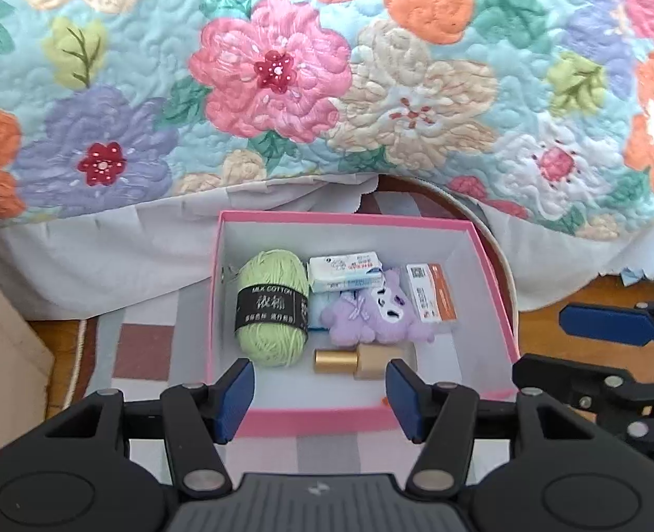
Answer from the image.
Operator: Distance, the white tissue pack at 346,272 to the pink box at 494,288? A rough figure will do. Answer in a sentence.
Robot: I'd say 14 centimetres.
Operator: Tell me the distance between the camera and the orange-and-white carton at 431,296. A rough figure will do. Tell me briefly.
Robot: Roughly 40 centimetres from the viewpoint.
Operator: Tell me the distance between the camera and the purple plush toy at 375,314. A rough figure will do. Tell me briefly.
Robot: 36 centimetres or so.
